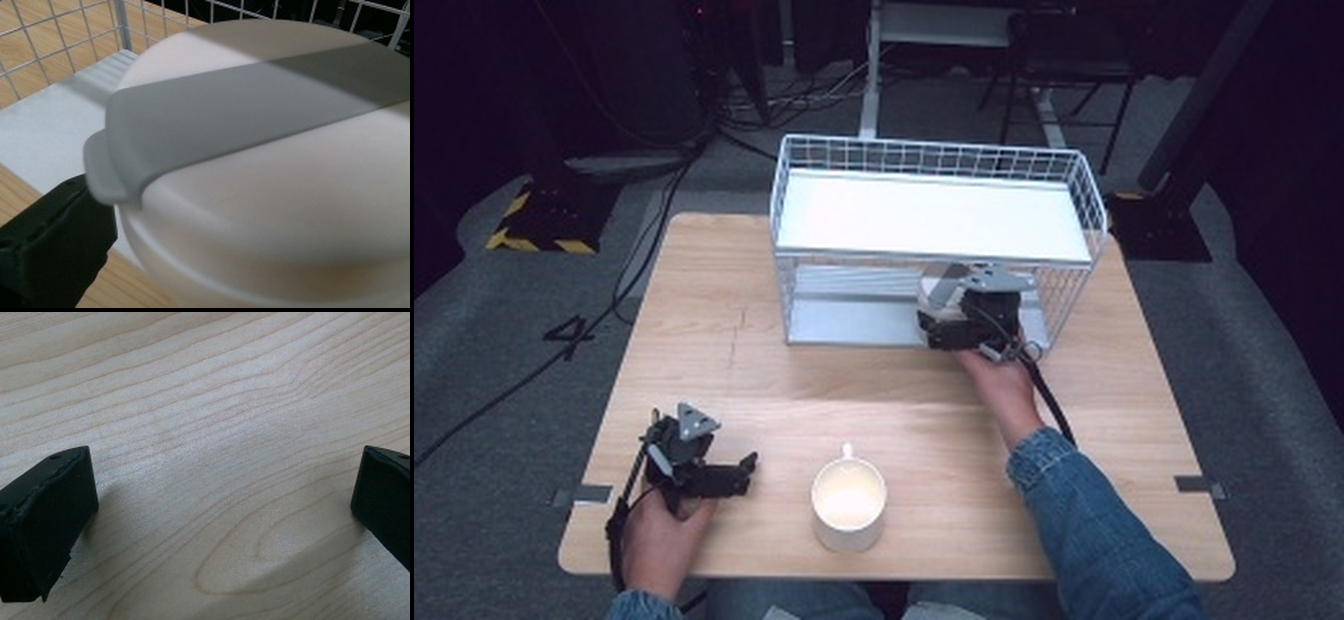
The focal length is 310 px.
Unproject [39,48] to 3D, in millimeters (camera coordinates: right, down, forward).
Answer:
(-170, -109, 336)

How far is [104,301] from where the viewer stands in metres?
0.162

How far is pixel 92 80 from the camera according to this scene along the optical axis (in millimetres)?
269

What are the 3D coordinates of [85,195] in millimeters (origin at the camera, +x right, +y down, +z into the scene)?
(-26, 9, 71)

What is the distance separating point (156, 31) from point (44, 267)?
0.345 meters

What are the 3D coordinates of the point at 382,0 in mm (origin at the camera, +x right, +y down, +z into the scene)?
(1004, -870, 1642)

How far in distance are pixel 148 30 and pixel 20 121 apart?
0.191 m

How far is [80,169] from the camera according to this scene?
202mm

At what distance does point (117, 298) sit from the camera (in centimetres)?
16.2

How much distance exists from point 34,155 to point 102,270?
0.091 metres

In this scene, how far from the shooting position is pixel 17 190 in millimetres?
211

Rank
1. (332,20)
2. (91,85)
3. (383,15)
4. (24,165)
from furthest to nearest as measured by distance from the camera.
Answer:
(332,20), (383,15), (91,85), (24,165)

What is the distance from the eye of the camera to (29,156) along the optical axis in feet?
0.690

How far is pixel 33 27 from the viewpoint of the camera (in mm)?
369

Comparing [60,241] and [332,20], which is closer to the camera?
[60,241]

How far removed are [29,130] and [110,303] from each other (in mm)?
136

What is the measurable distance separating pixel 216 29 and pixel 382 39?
77.19 inches

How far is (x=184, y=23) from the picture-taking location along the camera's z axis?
37.7 centimetres

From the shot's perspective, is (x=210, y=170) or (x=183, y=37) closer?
(x=210, y=170)

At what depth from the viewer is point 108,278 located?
6.68 inches

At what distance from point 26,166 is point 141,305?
4.50 inches

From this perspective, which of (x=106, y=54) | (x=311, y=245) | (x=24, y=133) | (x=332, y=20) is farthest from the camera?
(x=332, y=20)

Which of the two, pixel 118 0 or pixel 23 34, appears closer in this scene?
pixel 118 0
